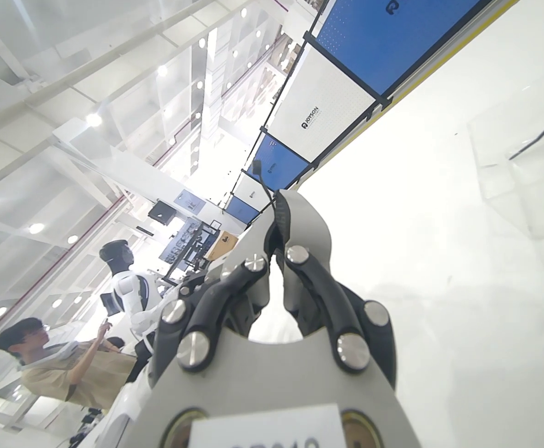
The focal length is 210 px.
Tell me how much more distant the surface at (59, 252) is than the surface at (445, 407).
[1] 482.6 cm
[2] 286.0 cm
1
Tell me how much more distant the surface at (199, 141) is than the surface at (498, 329).
[1] 866.6 cm
[2] 522.2 cm
[3] 314.7 cm
2
Tell me how much more distant the surface at (210, 54) is than the surface at (517, 320).
[1] 164.5 cm
[2] 258.5 cm
[3] 406.4 cm
3
What's the range from the camera to the surface at (424, 403)?
[1] 23.3 cm
[2] 7.2 cm
[3] 13.0 cm
3
